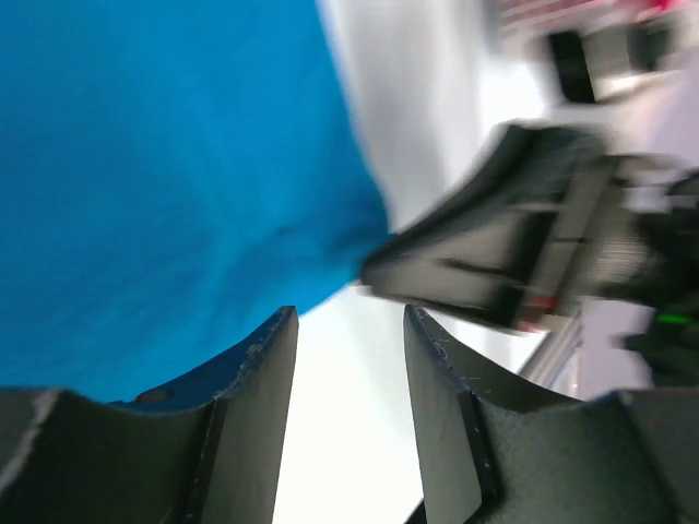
[INFO] depth reading for pixel [364, 60]: 0.26 meters
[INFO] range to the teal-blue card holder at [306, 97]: not visible
